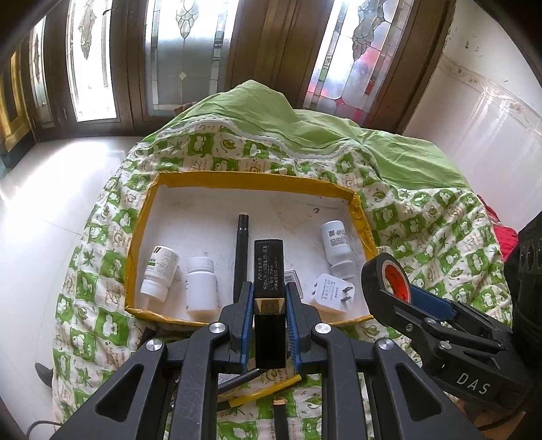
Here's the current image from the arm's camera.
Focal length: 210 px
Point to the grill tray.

No grill tray in view, so I can't say.

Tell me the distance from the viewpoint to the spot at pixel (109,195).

0.264 m

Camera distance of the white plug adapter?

0.229 m

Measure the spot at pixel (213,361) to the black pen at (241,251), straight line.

0.187 m

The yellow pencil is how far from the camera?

0.176 m

